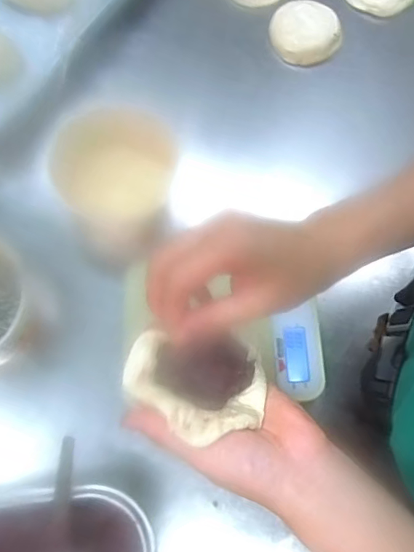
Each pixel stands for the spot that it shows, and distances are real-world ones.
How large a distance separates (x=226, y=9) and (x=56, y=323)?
0.447 meters

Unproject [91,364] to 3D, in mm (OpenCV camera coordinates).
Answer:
(-127, 98, 552)

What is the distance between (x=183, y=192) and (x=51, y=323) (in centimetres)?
22.1

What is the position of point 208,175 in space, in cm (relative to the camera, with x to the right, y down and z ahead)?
(0.2, -12.6, 61.0)

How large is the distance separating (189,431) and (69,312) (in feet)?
0.978

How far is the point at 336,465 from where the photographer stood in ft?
1.008

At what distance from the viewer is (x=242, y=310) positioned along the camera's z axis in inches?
11.70

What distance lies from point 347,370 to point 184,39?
1.460 feet

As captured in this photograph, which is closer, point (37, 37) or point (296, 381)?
point (296, 381)

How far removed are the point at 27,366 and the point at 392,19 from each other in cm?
61.8

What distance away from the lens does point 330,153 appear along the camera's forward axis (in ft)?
1.989

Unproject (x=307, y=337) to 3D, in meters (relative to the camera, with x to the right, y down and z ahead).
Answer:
(0.100, 0.062, 0.488)

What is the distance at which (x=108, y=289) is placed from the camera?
0.571 metres

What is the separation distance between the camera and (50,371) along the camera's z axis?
0.536 metres

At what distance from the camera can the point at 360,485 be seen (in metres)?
0.306

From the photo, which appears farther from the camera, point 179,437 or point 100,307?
point 100,307

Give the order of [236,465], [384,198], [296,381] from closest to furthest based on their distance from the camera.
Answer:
[236,465] → [384,198] → [296,381]

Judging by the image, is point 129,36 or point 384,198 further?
point 129,36

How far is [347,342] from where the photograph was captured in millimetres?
504

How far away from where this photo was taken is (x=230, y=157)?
60.5 centimetres

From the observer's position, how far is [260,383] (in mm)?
339

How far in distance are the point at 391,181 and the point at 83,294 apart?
361mm

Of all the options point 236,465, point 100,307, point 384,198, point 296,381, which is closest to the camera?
point 236,465
